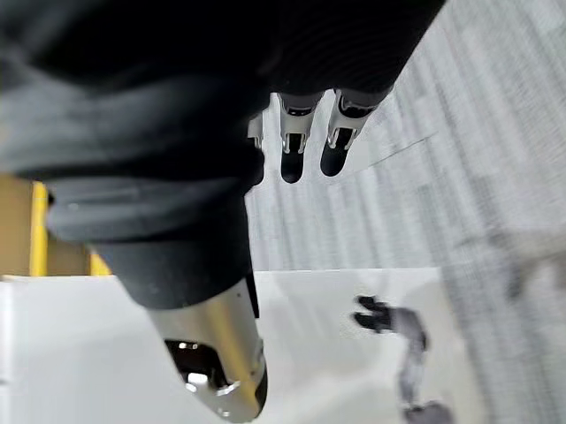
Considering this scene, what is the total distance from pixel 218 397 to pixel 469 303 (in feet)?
1.901

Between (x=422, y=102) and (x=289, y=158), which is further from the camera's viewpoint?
(x=422, y=102)

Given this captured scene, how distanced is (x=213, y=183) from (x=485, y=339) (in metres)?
0.621

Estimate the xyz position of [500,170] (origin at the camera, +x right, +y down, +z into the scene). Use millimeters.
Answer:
(412, -92, 483)

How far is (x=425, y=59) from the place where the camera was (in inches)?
23.23

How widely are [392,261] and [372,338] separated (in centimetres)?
30.1

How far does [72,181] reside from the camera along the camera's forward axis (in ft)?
0.165

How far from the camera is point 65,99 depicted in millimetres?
42

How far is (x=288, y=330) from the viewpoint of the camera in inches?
10.70

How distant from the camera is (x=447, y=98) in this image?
554mm

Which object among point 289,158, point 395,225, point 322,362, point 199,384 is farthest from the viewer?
point 395,225

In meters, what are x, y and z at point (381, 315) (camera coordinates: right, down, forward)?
(0.158, 0.138, 0.392)

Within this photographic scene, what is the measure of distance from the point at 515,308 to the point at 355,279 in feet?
1.028

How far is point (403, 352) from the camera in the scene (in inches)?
15.78

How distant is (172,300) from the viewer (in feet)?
0.203

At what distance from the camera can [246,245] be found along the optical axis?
0.229 feet

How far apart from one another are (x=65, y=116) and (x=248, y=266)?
49mm

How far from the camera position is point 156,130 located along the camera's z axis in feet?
0.152

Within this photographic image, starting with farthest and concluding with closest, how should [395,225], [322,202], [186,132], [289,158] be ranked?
[322,202]
[395,225]
[289,158]
[186,132]

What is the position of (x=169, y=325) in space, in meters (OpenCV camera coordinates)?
(-0.026, 0.025, 0.066)

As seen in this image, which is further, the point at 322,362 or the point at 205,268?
the point at 322,362

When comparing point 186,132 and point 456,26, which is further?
point 456,26

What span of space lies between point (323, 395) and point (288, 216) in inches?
25.11
